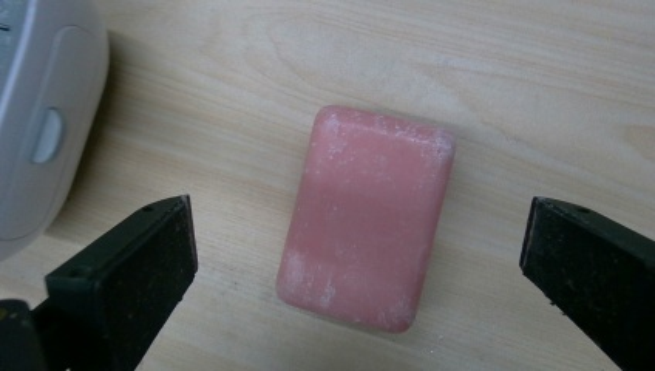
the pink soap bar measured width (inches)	2.0
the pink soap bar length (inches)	3.0
